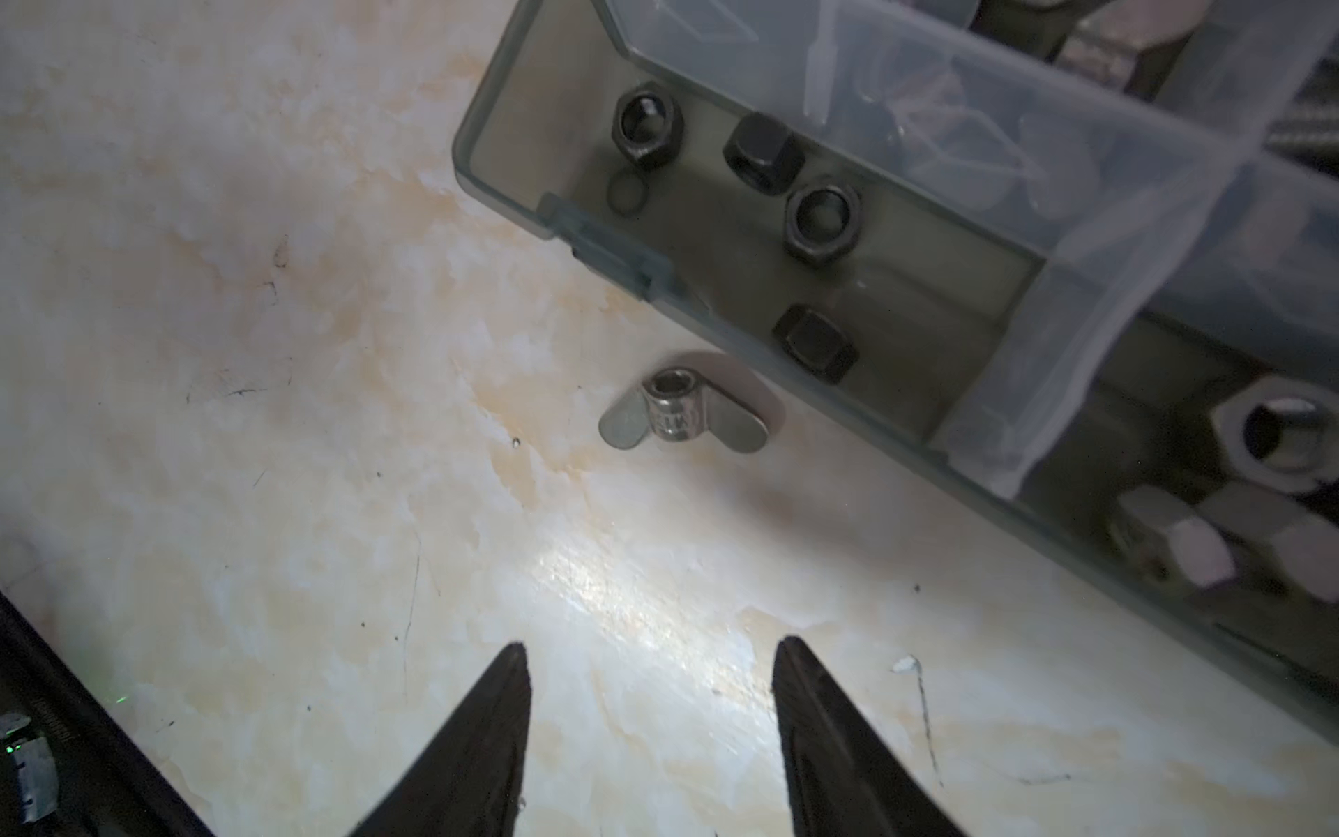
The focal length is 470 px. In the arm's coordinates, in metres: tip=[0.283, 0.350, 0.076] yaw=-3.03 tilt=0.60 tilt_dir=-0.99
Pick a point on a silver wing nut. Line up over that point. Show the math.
Silver wing nut: pixel (669, 416)
Where the gripper would land: (715, 587)
Gap right in the picture ≈ -0.009 m
Gap up in the picture ≈ 0.050 m
Picture right, in the arm's axes = (cos(yaw), sin(yaw)) = (cos(-3.03), sin(-3.03)) = (-0.994, -0.111)
Picture up, in the arm's axes = (-sin(yaw), cos(yaw)) = (0.111, -0.994)
Move = gap right × picture right + gap up × picture up = -0.009 × (-0.994, -0.111) + 0.050 × (0.111, -0.994) = (0.014, -0.049) m
Goal = tip + move = (0.283, 0.350) + (0.014, -0.049) = (0.297, 0.301) m
Distance to move = √(0.014² + (-0.049)²) = 0.051 m
Already lined up (within 0.02 m)? 0.051 ≥ 0.02, so no
